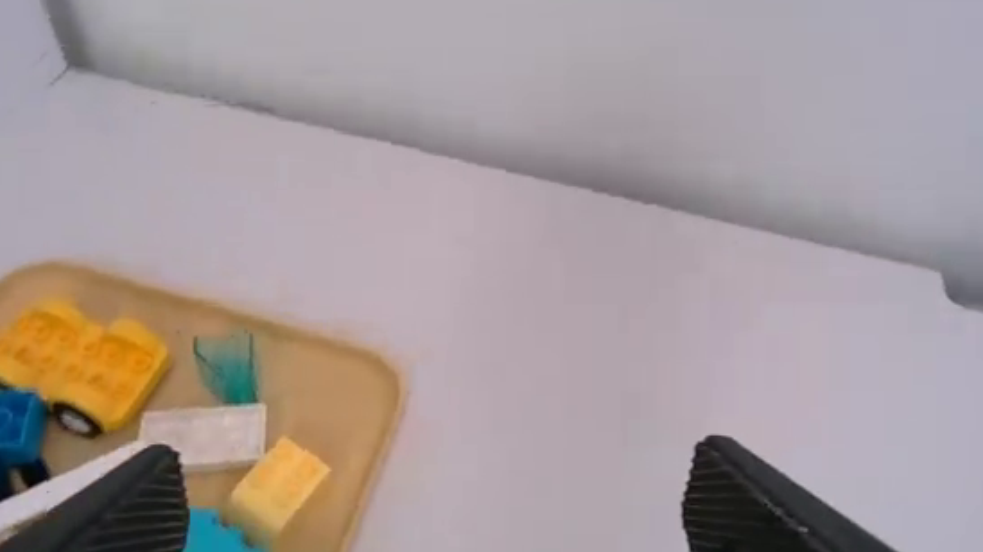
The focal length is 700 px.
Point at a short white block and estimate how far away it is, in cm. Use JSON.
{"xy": [207, 436], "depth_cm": 36.4}
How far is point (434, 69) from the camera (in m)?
0.533
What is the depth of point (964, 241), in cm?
49.7
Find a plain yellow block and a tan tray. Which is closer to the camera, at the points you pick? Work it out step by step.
Plain yellow block: at (278, 490), depth ≈ 33.8 cm
Tan tray: at (363, 400), depth ≈ 39.9 cm
Comparison: 33.8 < 39.9
Closer to the camera: plain yellow block
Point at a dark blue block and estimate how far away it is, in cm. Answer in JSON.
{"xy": [0, 423], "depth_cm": 35.1}
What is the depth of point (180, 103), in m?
0.597
